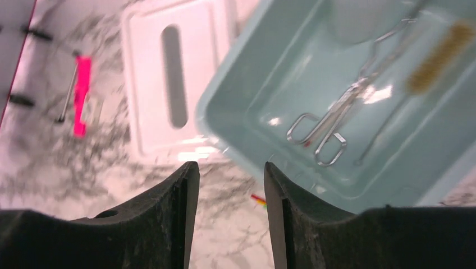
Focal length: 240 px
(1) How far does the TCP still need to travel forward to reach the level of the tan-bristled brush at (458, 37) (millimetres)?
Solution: ~180 millimetres
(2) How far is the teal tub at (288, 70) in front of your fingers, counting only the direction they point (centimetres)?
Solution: ~21.4 centimetres
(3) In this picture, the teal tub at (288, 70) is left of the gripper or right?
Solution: Right
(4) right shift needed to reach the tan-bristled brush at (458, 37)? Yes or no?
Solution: Yes
